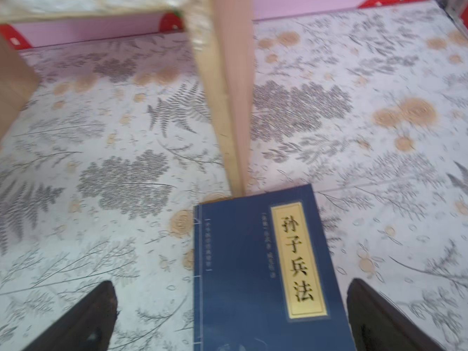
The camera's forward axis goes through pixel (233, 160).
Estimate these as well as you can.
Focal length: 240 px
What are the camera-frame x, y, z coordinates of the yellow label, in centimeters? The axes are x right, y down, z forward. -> (6.1, 11.1, 19.9)
